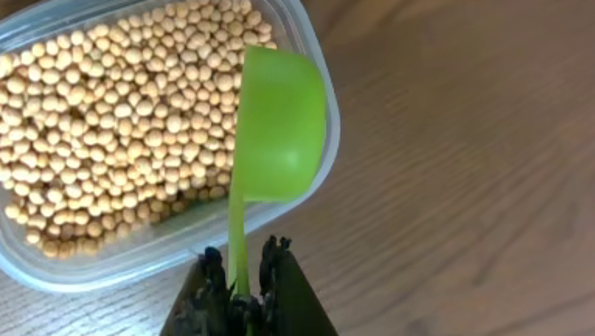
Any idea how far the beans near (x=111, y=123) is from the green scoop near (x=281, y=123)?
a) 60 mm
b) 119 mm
b) 119 mm
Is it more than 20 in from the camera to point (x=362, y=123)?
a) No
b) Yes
a) No
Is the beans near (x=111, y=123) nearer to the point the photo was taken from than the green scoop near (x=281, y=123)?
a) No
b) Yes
a) No
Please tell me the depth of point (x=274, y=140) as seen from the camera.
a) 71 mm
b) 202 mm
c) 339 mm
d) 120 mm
d) 120 mm
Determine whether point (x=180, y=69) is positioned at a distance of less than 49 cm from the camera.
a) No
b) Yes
b) Yes
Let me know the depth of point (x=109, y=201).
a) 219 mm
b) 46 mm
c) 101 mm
a) 219 mm
